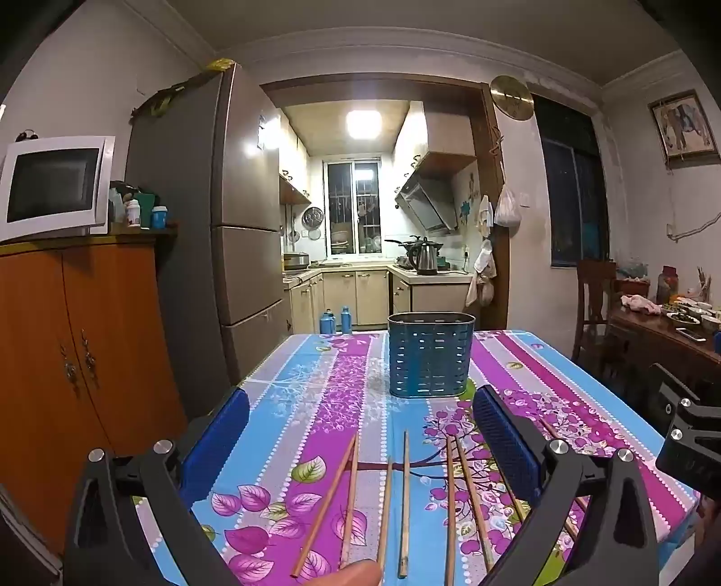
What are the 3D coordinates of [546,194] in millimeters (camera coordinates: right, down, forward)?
(1239, -744, 1417)

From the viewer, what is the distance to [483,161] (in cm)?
154.6

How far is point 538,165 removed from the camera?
137.7 cm

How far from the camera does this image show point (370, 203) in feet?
12.010

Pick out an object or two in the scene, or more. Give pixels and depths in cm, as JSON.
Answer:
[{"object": "refrigerator", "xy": [225, 226], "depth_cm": 85.4}, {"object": "floral cloth", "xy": [289, 397], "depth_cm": 49.4}, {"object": "blue perforated utensil holder", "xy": [431, 356], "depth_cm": 45.8}]

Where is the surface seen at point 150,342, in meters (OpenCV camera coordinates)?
(-0.716, 0.121, 0.749)

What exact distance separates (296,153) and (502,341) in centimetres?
282.3

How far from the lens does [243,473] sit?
29.1 cm

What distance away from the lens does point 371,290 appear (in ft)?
10.778

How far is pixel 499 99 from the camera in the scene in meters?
1.271

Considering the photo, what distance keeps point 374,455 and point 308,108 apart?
8.764 feet

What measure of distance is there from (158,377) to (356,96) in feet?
6.437

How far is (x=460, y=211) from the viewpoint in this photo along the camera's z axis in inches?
86.68

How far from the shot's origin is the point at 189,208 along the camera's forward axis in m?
0.827

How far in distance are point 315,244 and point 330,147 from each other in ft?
4.341

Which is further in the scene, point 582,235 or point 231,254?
point 582,235

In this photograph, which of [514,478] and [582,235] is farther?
[582,235]

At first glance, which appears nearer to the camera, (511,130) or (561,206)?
(511,130)
